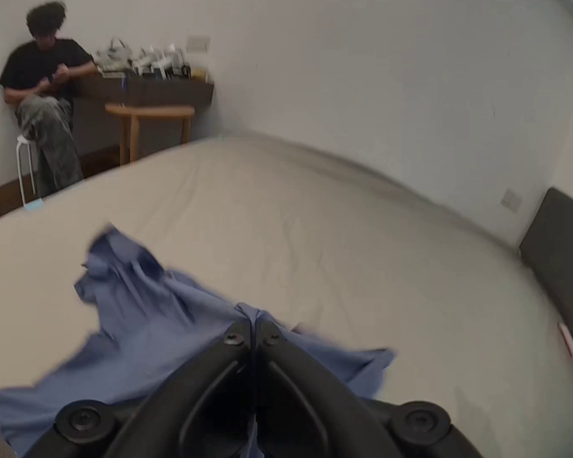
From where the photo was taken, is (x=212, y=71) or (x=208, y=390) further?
(x=212, y=71)

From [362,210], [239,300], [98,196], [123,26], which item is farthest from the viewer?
[123,26]

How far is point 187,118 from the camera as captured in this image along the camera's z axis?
42.33 inches

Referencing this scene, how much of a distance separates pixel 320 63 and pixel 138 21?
56.11 inches

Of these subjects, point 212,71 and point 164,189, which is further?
point 212,71

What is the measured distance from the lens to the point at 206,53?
1.17m

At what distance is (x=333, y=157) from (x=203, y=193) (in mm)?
880

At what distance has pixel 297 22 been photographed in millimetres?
987

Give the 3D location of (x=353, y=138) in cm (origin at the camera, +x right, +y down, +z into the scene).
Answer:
(38.3, -49.5, 124.0)

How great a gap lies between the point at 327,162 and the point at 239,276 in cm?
90.7

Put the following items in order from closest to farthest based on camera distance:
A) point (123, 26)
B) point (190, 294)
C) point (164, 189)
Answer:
point (190, 294) → point (164, 189) → point (123, 26)

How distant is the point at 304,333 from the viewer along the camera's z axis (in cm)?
34.4

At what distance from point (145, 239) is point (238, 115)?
118.2cm

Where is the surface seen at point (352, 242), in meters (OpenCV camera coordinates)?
(0.173, 0.035, 0.611)

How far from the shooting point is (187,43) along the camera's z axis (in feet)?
3.77

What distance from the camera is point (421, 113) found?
107.6cm

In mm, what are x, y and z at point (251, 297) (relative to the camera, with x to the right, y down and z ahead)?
(-54, 111, 372)

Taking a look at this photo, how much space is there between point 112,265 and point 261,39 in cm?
138.4

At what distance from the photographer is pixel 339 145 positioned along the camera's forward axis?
4.202 feet

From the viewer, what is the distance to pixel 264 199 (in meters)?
0.66

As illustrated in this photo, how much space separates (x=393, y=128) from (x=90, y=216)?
1363 millimetres

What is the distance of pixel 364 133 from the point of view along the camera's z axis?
1.21m
